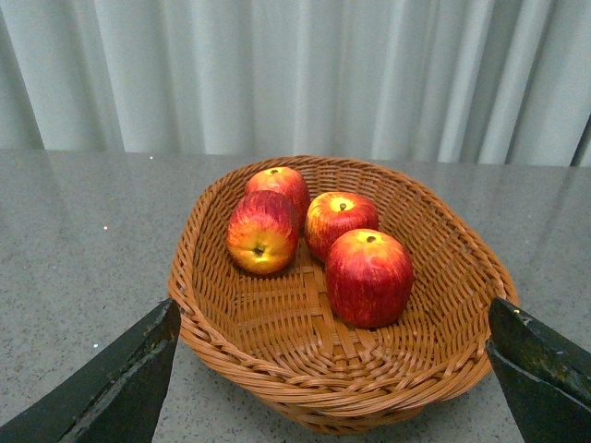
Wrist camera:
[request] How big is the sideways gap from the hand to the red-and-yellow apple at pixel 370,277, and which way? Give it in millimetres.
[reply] Maybe 44 mm to the right.
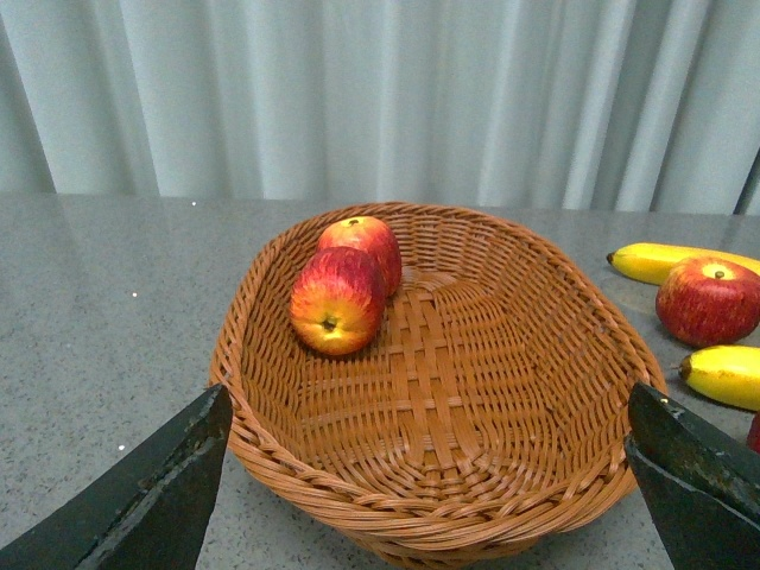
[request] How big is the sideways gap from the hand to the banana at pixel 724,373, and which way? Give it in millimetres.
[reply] Maybe 220 mm to the right.
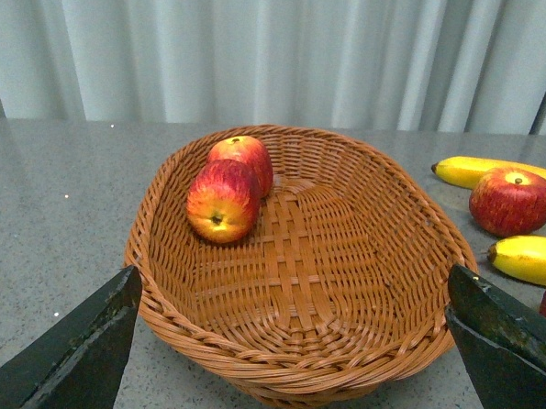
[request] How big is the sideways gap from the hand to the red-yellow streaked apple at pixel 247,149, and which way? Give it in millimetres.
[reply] Maybe 17 mm to the left.
